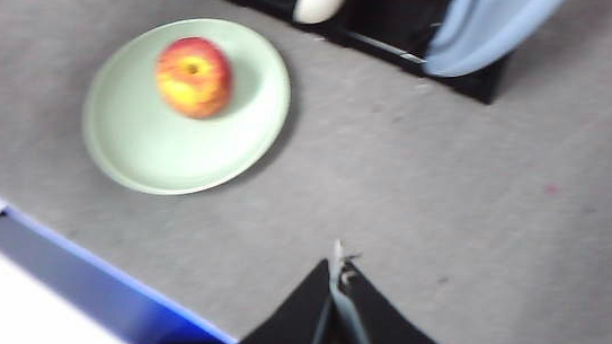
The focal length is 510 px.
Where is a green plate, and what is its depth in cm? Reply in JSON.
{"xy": [156, 150], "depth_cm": 50.0}
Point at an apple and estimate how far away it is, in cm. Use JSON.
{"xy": [194, 77], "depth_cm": 46.1}
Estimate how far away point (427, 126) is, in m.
0.505
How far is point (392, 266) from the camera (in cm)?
45.3
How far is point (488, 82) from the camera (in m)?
0.490
